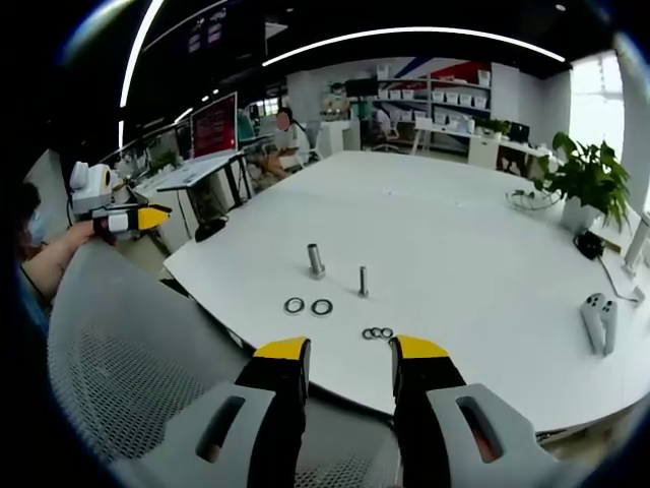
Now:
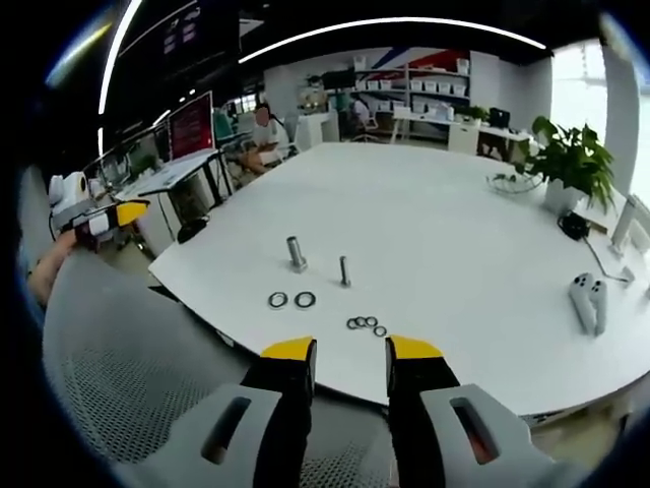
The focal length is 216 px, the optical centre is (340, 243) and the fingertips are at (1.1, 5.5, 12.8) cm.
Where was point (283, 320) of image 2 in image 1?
[299, 326]
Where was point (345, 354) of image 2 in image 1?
[359, 364]
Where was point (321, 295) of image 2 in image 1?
[338, 303]
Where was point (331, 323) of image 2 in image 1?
[347, 332]
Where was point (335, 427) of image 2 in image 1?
[342, 435]
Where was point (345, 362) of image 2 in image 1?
[358, 373]
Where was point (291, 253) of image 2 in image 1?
[311, 260]
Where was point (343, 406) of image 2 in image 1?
[352, 415]
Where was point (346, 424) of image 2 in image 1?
[353, 432]
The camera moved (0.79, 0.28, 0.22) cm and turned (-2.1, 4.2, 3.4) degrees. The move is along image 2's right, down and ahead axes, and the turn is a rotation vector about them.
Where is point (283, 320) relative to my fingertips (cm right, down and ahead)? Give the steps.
Match in image 1: (299, 326)
Lens distortion: small
Without the rotation = (299, 326) rotated by (2.1, -4.2, -3.4) degrees = (288, 321)
Shift in x = 288 - 283 = 5 px, too small to triangulate
Depth by eye: about 31.2 cm
Right of the camera: about -8.9 cm
Down from the camera: about 12.0 cm
From the fingertips = (right, down, depth) - fingertips = (-8.9, 12.0, 31.2) - (1.1, 5.5, 12.8) = (-10.0, 6.5, 18.4) cm
Between the fingers? no
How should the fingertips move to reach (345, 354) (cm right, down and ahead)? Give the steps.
Match in image 1: (359, 364)
Lens distortion: too large to triangulate
Depth by eye: about 26.3 cm
Right of the camera: about 0.7 cm
Down from the camera: about 14.9 cm
From the fingertips = (right, down, depth) - fingertips = (0.7, 14.9, 26.3) - (1.1, 5.5, 12.8) = (-0.4, 9.4, 13.5) cm
Between the fingers? no
